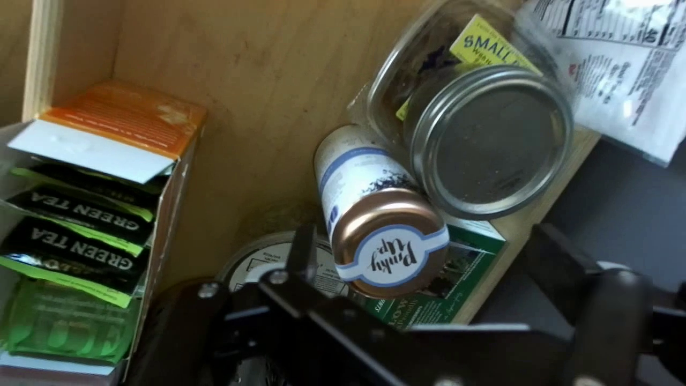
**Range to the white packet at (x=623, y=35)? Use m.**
0.236

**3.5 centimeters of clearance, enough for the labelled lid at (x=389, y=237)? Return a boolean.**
False

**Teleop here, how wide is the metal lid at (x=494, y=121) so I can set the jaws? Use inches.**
3.5

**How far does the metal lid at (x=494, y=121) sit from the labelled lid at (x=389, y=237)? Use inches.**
3.3

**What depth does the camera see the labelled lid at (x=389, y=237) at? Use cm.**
21.3

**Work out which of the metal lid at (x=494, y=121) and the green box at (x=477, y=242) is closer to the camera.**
metal lid

